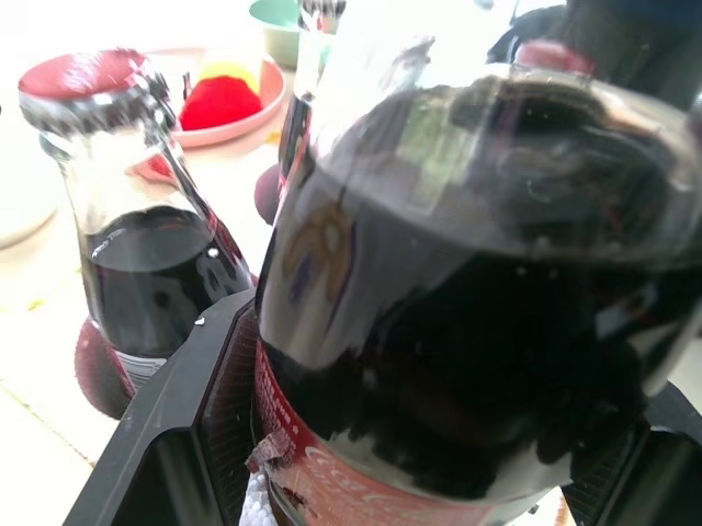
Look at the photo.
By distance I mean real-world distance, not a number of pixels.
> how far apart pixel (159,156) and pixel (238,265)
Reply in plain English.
The vector from pixel (159,156) to pixel (238,265) has a length of 0.048 m.
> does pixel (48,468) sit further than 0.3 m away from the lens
no
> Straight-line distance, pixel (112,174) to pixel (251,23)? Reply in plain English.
The segment joining pixel (112,174) and pixel (251,23) has a length of 0.486 m.
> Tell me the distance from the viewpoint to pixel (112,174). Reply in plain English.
Pixel (112,174) sits 0.111 m from the camera.
